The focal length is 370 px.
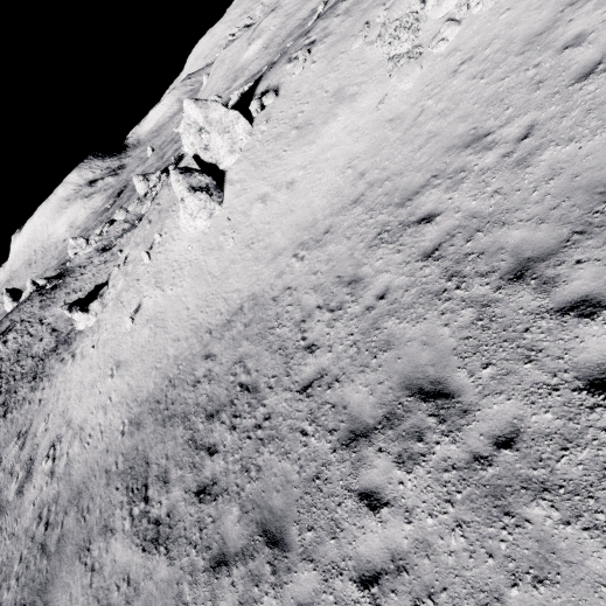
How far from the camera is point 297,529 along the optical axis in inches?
271

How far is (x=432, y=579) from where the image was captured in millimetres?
4731

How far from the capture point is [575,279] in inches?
203

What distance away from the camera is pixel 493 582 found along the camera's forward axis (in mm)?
4203

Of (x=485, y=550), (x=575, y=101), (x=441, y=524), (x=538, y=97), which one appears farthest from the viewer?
(x=538, y=97)

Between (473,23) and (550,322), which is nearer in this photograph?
(550,322)

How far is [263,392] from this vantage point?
1012 cm

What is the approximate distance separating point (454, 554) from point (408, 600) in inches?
35.4

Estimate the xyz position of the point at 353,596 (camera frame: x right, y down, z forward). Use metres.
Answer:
(0.73, 4.26, 5.49)

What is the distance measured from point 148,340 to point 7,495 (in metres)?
13.5

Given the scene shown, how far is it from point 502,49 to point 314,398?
9435mm

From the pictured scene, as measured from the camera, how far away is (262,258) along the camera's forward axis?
1440 centimetres

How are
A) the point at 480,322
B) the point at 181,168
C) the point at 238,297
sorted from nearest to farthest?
the point at 480,322, the point at 238,297, the point at 181,168

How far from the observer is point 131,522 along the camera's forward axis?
11.5 meters

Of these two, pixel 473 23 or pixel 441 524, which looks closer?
pixel 441 524

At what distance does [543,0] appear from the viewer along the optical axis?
8.38 m

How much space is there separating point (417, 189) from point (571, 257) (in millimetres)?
4521

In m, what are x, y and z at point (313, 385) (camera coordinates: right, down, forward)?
(0.24, 1.93, 8.75)

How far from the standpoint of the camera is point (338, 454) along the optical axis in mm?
7083

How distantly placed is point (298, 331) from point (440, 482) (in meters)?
5.77

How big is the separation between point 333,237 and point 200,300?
7.82 m

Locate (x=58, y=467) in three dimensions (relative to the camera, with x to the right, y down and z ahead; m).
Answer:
(-11.57, 7.78, 17.98)

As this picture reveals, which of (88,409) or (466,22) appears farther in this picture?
(88,409)
